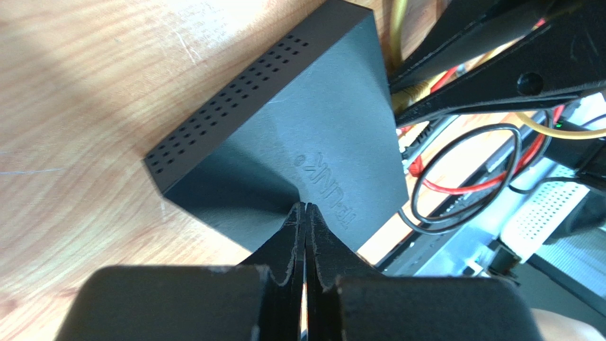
Prompt: For this image, determine the depth of pixel (306, 251).
Response: Around 9.2 centimetres

Prompt: Determine whether pixel (171, 97) is located at a distance greater than 6 centimetres from the camera.
Response: Yes

Prompt: Using depth, how far is pixel (88, 150) from pixel (296, 99)?
Response: Around 7.4 centimetres

Prompt: How far away does pixel (241, 238) sit from the point where this was shot?
Response: Around 13.7 centimetres

Prompt: Depth of pixel (296, 99) from the viewer?
Response: Around 11.3 centimetres

Prompt: For the log: distance between pixel (171, 97) and pixel (306, 251)?
Response: Around 7.3 centimetres

Prompt: Of pixel (333, 212) and pixel (304, 96), which one is farther from the camera?
Response: Pixel (333, 212)

Prompt: Along the viewing direction, how far away is pixel (88, 150)?
Response: Around 10.3 centimetres

